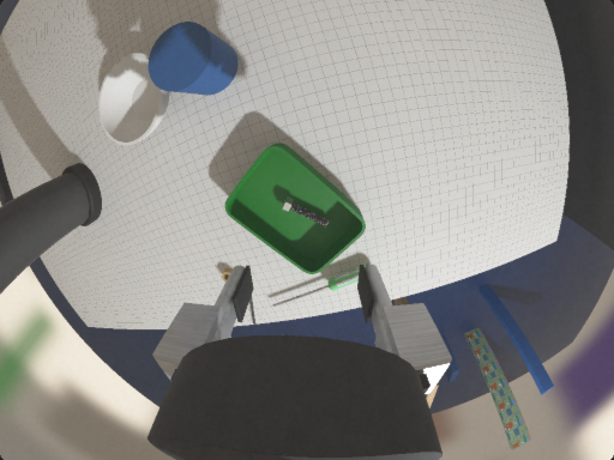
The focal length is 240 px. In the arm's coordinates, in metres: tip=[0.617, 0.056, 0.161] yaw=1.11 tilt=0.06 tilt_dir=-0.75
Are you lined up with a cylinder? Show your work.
Cylinder: at (192, 60)
Where the gripper would land: (310, 207)
Error right in the image ~ -0.076 m
Error up in the image ~ 0.134 m
Image right, in the arm's axes = (cos(yaw), sin(yaw)) = (cos(1.11), sin(1.11)) = (0.445, 0.896)
Image up, in the arm's axes = (-sin(yaw), cos(yaw)) = (-0.896, 0.445)
Move = error right * image right + error up * image up = -0.076 * (0.445, 0.896) + 0.134 * (-0.896, 0.445) = (-0.154, -0.008) m
New position = tip + move = (0.617, 0.056) + (-0.154, -0.008) = (0.463, 0.048) m
Length of the move = sqrt((-0.154)**2 + (-0.008)**2) = 0.154 m
Lined up (within 0.02 m)? 0.154 >= 0.02, so no
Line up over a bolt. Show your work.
Bolt: at (304, 212)
Where the gripper would land: (310, 207)
Error right in the image ~ -0.005 m
Error up in the image ~ -0.001 m
Image right, in the arm's axes = (cos(yaw), sin(yaw)) = (cos(1.11), sin(1.11)) = (0.445, 0.896)
Image up, in the arm's axes = (-sin(yaw), cos(yaw)) = (-0.896, 0.445)
Move = error right * image right + error up * image up = -0.005 * (0.445, 0.896) + (-0.001) * (-0.896, 0.445) = (-0.001, -0.005) m
New position = tip + move = (0.617, 0.056) + (-0.001, -0.005) = (0.616, 0.051) m
Length of the move = sqrt((-0.001)**2 + (-0.005)**2) = 0.005 m
Lined up before the move (within 0.02 m)? 0.005 < 0.02, so yes
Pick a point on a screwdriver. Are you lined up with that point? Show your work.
Screwdriver: at (333, 284)
Where the gripper would land: (310, 207)
Error right in the image ~ 0.026 m
Error up in the image ~ -0.086 m
Image right, in the arm's axes = (cos(yaw), sin(yaw)) = (cos(1.11), sin(1.11)) = (0.445, 0.896)
Image up, in the arm's axes = (-sin(yaw), cos(yaw)) = (-0.896, 0.445)
Move = error right * image right + error up * image up = 0.026 * (0.445, 0.896) + (-0.086) * (-0.896, 0.445) = (0.089, -0.015) m
New position = tip + move = (0.617, 0.056) + (0.089, -0.015) = (0.706, 0.041) m
Length of the move = sqrt(0.089**2 + (-0.015)**2) = 0.090 m
Lined up (within 0.02 m)? 0.090 >= 0.02, so no
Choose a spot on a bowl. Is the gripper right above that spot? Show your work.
Bowl: at (131, 101)
Where the gripper would land: (310, 207)
Error right in the image ~ -0.186 m
Error up in the image ~ 0.130 m
Image right, in the arm's axes = (cos(yaw), sin(yaw)) = (cos(1.11), sin(1.11)) = (0.445, 0.896)
Image up, in the arm's axes = (-sin(yaw), cos(yaw)) = (-0.896, 0.445)
Move = error right * image right + error up * image up = -0.186 * (0.445, 0.896) + 0.130 * (-0.896, 0.445) = (-0.199, -0.109) m
New position = tip + move = (0.617, 0.056) + (-0.199, -0.109) = (0.418, -0.053) m
Length of the move = sqrt((-0.199)**2 + (-0.109)**2) = 0.227 m
Lined up (within 0.02 m)? 0.227 >= 0.02, so no
